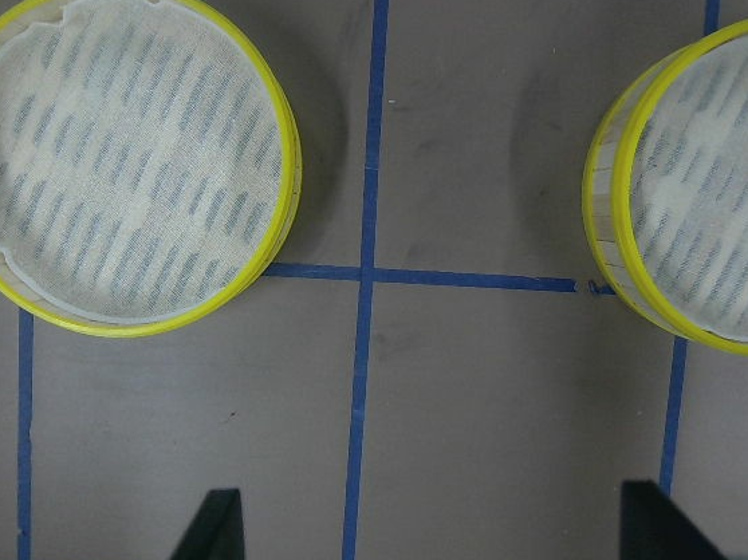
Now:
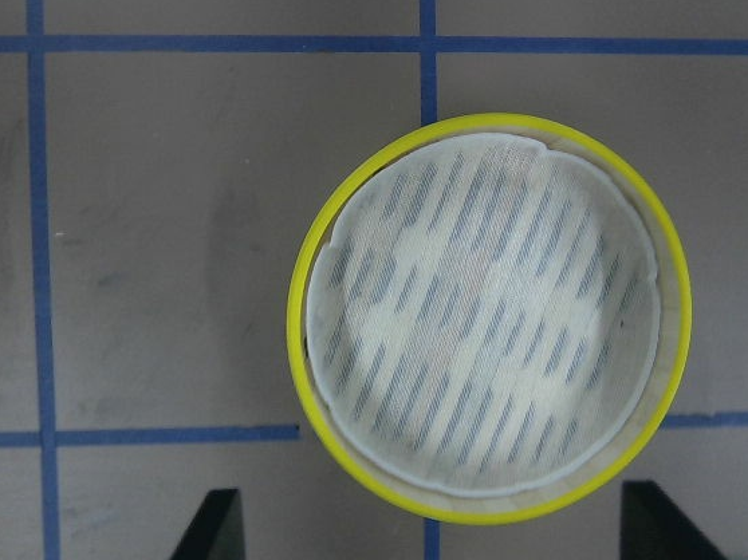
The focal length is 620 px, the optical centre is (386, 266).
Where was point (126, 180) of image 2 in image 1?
[452, 58]
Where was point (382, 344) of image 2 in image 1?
[668, 210]
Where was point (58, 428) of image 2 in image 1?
[375, 265]
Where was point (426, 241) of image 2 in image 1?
[713, 124]
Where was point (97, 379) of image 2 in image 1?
[411, 228]
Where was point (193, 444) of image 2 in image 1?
[486, 289]
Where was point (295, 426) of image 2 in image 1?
[572, 281]
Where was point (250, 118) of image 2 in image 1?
[560, 11]
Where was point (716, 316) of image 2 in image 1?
out of view
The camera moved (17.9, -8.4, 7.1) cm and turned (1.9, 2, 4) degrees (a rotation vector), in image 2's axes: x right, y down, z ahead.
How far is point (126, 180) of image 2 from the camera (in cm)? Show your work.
Same point in image 1: (452, 58)
Lens distortion: small
Without the rotation = (452, 58) rotated by (-1.9, -2, -4) degrees = (416, 78)
Parallax in x = 416 - 126 = 290 px
Pixels from centre = 416 - 386 = 30 px
Depth = (focal length × move right - pixels from centre × move ahead) / parallax = (620 × 17.9 - 30 × 7.1) / 290 = (11098 - 213) / 290 = 10885 / 290 = 37.5 cm
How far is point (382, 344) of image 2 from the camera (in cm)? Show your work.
Same point in image 1: (668, 210)
Lens distortion: small
Without the rotation = (668, 210) rotated by (-1.9, -2, -4) degrees = (638, 213)
Parallax in x = 638 - 382 = 256 px
Pixels from centre = 638 - 386 = 252 px
Depth = (focal length × move right - pixels from centre × move ahead) / parallax = (620 × 17.9 - 252 × 7.1) / 256 = (11098 - 1789.2) / 256 = 9308.8 / 256 = 36.4 cm
